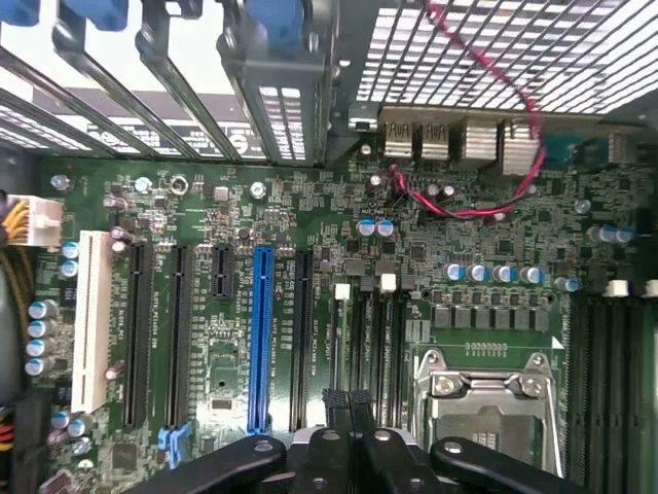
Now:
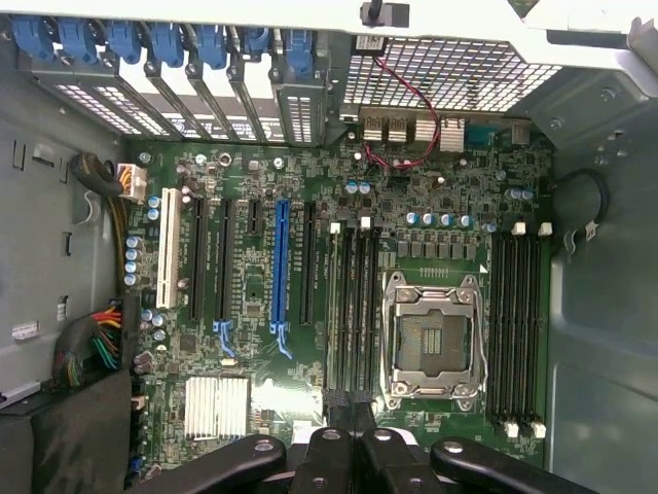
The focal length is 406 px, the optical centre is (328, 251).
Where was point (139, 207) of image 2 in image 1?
[52, 256]
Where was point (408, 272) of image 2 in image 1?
[449, 349]
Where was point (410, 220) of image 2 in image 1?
[453, 276]
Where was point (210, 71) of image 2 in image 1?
[98, 36]
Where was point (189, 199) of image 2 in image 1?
[124, 245]
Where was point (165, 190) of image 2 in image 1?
[84, 234]
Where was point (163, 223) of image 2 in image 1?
[83, 283]
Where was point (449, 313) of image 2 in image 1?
[511, 412]
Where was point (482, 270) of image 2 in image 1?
[556, 344]
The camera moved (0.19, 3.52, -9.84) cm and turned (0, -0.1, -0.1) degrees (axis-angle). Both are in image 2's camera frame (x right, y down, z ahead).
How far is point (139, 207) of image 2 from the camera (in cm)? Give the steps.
In image 1: (52, 256)
Lens distortion: small
Corrected for the turn = (52, 256) rotated by (0, 0.1, 0.1) degrees = (53, 256)
Shift in x = 53 − 139 = -86 px
Pixels from centre = 53 − 328 = -275 px
Depth = (focal length × move right − pixels from centre × move ahead) ÷ shift = (406 × 0.19 − (-275) × (-9.84)) ÷ (-86) = (77.14 − 2706) ÷ (-86) = -2628.86 ÷ (-86) = 30.6 cm
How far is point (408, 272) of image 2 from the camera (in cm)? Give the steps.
In image 1: (449, 349)
Lens distortion: small
Corrected for the turn = (449, 349) rotated by (0, 0.1, 0.1) degrees = (450, 349)
Shift in y = 349 − 272 = 77 px
Pixels from centre = 349 − 251 = 98 px
Depth = (focal length × move down − pixels from centre × move ahead) ÷ shift = (406 × 3.52 − 98 × (-9.84)) ÷ 77 = (1429.12 − (-964.32)) ÷ 77 = 2393.44 ÷ 77 = 31.1 cm
